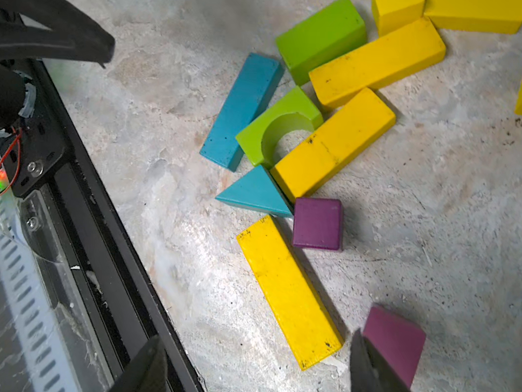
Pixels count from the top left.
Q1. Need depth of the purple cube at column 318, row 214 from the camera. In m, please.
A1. Its depth is about 0.215 m.

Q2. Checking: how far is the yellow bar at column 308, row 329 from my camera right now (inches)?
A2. I'd say 8.4 in.

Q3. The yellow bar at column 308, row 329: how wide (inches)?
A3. My estimate is 1.2 in.

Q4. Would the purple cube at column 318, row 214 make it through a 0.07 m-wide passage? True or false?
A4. True

